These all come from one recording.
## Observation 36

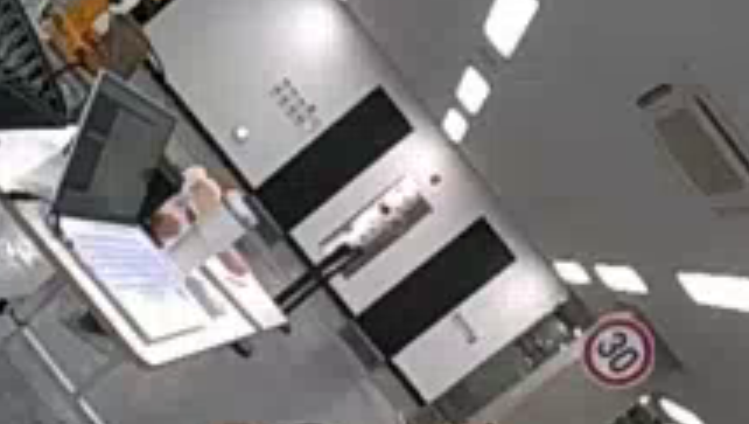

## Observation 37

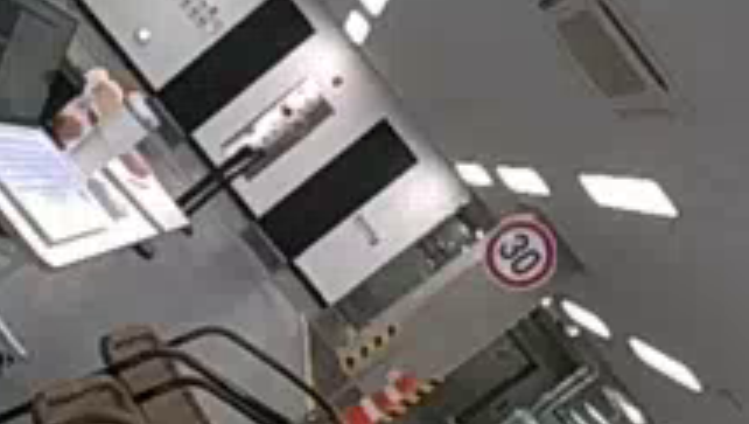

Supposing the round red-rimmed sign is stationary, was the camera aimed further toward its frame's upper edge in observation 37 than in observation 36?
no

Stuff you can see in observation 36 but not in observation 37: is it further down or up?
up

